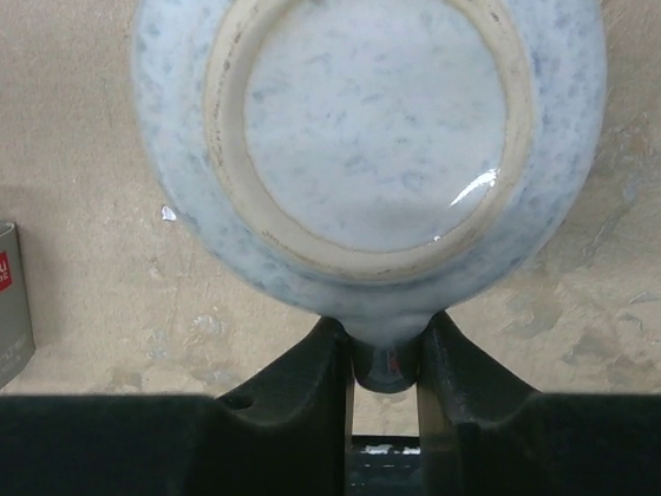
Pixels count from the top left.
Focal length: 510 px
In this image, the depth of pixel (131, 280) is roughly 8 inches.
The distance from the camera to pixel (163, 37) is 3 inches.
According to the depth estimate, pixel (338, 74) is 3 inches from the camera.
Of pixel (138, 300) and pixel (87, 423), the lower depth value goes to pixel (87, 423).
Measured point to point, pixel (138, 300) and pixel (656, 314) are 8 inches apart.
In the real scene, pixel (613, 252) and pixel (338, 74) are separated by 5 inches, point to point.
